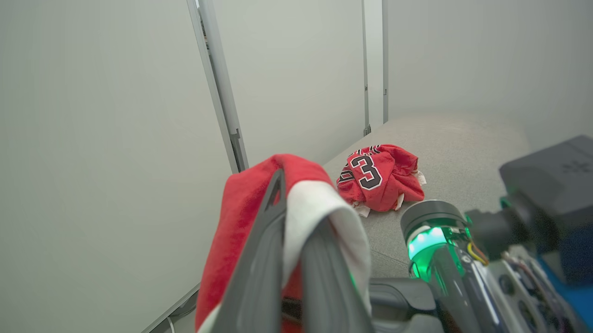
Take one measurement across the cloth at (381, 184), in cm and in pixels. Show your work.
Actual span ~ 14.2 cm
Edge pixels: (370, 146), (389, 210)
Apparent span = sqrt((389 - 370)**2 + (210 - 146)**2) = 67 px
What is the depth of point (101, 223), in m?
0.497
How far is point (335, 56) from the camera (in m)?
1.162
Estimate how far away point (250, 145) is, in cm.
81.5
